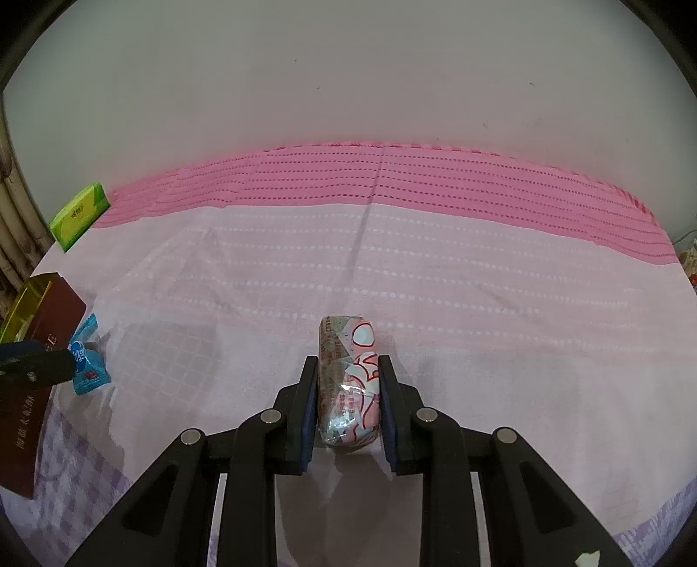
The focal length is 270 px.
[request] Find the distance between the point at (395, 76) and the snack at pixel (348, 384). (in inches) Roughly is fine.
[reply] roughly 13 inches
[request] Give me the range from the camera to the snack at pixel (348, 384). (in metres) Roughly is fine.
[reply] roughly 0.09 metres
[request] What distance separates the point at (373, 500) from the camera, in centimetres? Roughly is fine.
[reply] roughly 9 centimetres
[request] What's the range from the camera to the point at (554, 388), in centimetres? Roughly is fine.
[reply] roughly 11 centimetres
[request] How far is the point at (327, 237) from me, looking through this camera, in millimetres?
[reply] roughly 196 millimetres
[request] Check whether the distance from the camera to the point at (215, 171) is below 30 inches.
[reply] yes
